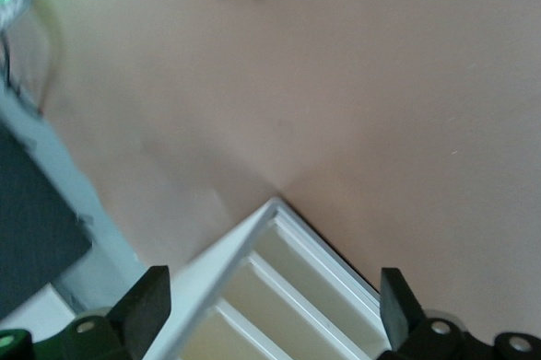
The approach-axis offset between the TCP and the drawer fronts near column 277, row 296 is 26 cm.
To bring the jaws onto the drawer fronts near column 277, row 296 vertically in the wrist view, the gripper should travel 14 cm down.
